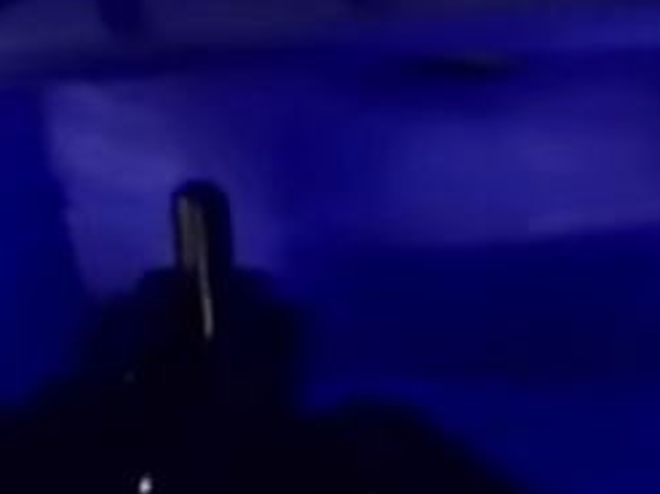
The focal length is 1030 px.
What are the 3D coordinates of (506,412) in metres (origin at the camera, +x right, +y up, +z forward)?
(0.036, -0.034, 0.207)

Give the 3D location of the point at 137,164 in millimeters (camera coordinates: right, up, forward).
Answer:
(-39, 17, 206)

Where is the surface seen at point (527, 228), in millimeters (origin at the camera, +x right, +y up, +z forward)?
(38, 4, 195)

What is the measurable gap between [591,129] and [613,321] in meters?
0.041

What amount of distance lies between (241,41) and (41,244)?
0.114 m

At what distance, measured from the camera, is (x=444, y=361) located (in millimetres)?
210

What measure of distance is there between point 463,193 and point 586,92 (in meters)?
0.031

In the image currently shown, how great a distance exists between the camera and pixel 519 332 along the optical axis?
20.4 centimetres

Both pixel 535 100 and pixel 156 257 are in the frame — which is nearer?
pixel 535 100

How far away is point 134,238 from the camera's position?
21.4 cm

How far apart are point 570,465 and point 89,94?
120 millimetres

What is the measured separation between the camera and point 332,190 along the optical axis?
20.0 cm

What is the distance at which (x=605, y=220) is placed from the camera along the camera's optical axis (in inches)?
7.52

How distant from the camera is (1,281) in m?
0.204

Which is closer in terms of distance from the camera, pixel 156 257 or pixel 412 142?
pixel 412 142

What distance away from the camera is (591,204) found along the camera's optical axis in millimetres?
190

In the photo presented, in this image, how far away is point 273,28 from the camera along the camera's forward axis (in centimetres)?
11.3

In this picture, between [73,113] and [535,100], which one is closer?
[535,100]

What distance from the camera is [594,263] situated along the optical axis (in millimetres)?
195

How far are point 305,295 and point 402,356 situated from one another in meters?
0.024

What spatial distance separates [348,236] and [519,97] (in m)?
0.044
